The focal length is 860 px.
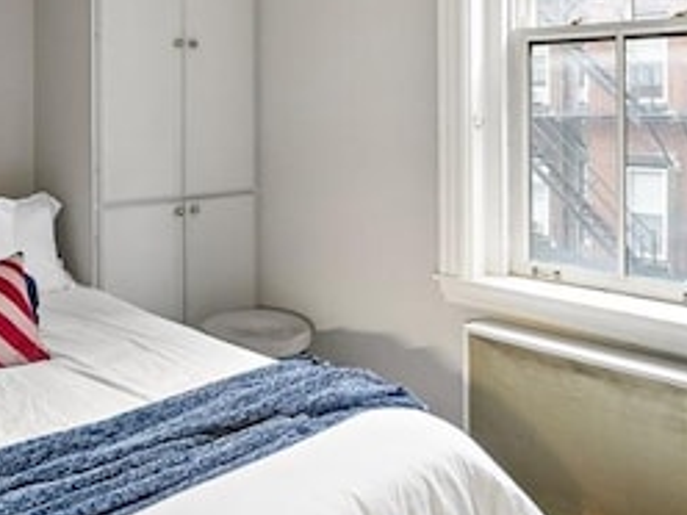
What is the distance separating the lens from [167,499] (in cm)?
148

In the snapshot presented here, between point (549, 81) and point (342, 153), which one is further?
point (342, 153)

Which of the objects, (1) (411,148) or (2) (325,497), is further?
(1) (411,148)

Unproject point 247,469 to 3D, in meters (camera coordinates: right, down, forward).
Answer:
(-0.18, 0.38, 1.59)

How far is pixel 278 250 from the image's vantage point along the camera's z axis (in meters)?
3.49

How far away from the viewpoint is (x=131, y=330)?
245cm

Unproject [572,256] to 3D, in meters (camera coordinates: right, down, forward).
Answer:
(0.71, -0.01, 2.73)

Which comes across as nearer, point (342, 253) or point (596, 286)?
point (596, 286)

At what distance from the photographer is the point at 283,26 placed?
11.0 ft

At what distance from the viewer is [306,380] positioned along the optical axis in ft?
6.62

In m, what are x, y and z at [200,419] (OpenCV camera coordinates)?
(-0.30, 0.33, 1.80)

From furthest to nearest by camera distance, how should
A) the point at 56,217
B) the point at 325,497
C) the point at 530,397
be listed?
the point at 56,217 → the point at 530,397 → the point at 325,497

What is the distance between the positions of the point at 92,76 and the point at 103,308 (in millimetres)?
850

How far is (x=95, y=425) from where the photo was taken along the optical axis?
1.78m

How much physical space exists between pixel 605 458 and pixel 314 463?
116cm

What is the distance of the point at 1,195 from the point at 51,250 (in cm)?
43

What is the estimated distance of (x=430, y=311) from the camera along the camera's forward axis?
3.01 metres

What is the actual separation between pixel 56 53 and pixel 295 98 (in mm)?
914

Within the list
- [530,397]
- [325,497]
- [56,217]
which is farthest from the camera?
[56,217]

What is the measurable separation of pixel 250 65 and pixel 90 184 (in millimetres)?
864

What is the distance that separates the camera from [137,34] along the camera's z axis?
3047 mm

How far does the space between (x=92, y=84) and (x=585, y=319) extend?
1.82 meters

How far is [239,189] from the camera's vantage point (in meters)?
3.46
